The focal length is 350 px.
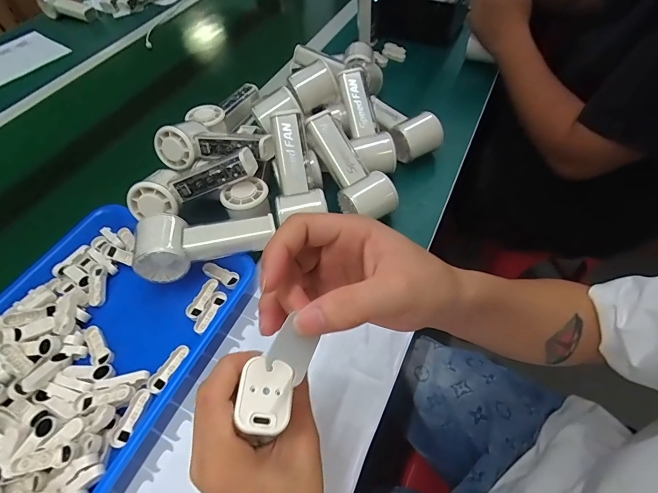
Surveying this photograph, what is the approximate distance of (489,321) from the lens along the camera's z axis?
0.25 m

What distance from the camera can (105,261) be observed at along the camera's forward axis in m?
0.43

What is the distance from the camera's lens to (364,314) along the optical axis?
7.06 inches

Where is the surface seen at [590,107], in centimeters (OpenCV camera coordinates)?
(35.5, -19.0, 48.0)

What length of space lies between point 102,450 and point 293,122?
381 millimetres

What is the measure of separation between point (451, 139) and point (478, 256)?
36.8 cm

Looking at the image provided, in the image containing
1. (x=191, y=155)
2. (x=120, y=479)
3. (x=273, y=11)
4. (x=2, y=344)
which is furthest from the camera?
(x=273, y=11)

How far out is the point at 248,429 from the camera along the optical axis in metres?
0.18

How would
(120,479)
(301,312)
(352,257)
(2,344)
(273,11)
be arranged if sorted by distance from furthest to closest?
(273,11) > (2,344) > (120,479) > (352,257) > (301,312)

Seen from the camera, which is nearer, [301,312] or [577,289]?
[301,312]

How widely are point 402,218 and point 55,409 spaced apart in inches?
16.78

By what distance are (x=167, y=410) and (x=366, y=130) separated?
1.322 feet

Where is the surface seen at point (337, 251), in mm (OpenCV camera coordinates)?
(5, 3, 209)

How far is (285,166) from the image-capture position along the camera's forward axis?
426mm

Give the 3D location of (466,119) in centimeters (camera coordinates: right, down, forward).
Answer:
(23.6, -21.8, 60.5)

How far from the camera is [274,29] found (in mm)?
1313

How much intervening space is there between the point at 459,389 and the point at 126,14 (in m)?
1.16

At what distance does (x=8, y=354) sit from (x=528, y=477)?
0.57 m

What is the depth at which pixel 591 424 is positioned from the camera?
0.41 meters

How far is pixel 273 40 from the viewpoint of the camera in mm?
1343

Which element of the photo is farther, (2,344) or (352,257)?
(2,344)

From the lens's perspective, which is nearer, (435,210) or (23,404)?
(23,404)

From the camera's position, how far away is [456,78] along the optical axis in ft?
2.19
